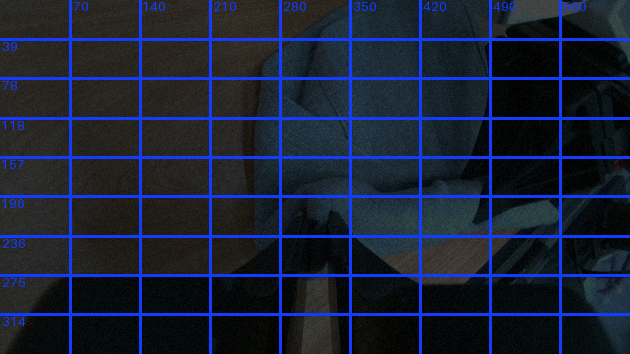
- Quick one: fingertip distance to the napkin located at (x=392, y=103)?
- 4.1 inches
